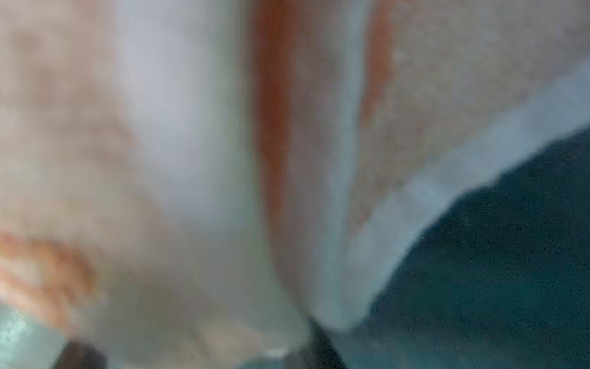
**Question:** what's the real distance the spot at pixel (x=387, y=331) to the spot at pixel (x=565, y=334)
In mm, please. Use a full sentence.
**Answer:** Between the spot at pixel (x=387, y=331) and the spot at pixel (x=565, y=334), the distance is 27 mm.

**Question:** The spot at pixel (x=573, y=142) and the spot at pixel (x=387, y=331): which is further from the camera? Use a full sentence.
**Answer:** Of the spot at pixel (x=573, y=142) and the spot at pixel (x=387, y=331), the more remote from the camera is the spot at pixel (x=387, y=331).

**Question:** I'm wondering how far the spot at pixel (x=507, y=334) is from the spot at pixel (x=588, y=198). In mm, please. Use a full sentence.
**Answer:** In the real scene, the spot at pixel (x=588, y=198) and the spot at pixel (x=507, y=334) are separated by 30 mm, point to point.

